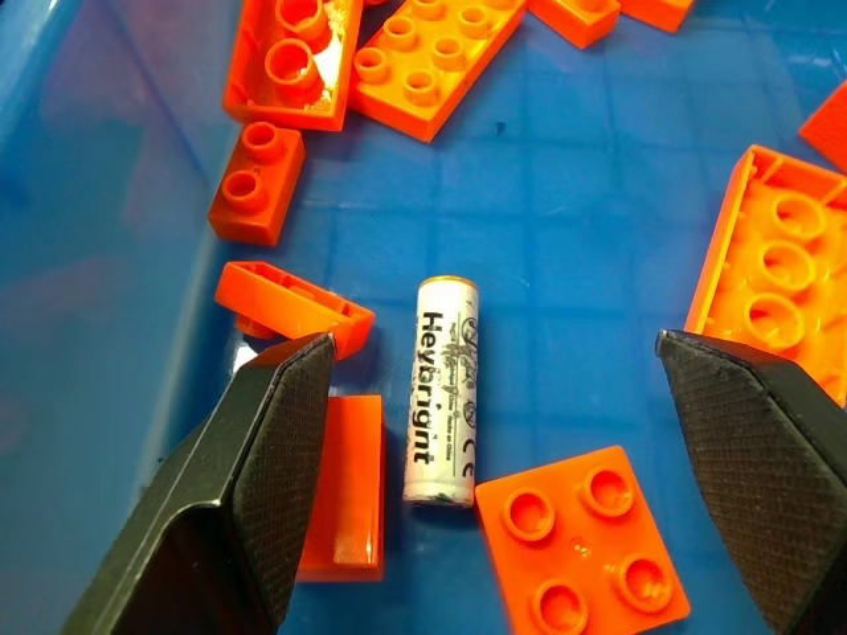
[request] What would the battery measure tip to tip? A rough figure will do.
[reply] About 0.05 meters.
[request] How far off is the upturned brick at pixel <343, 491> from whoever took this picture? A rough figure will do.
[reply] About 0.10 meters.
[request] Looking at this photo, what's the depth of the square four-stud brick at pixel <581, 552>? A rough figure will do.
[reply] About 0.10 meters.
